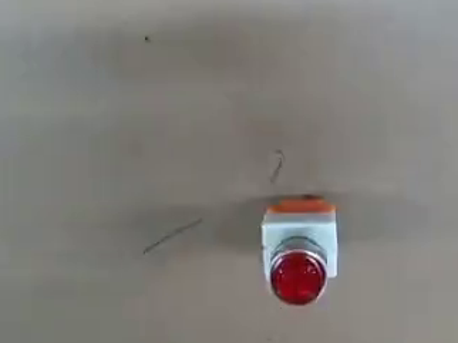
The red button is approximately 0.024 m in width.
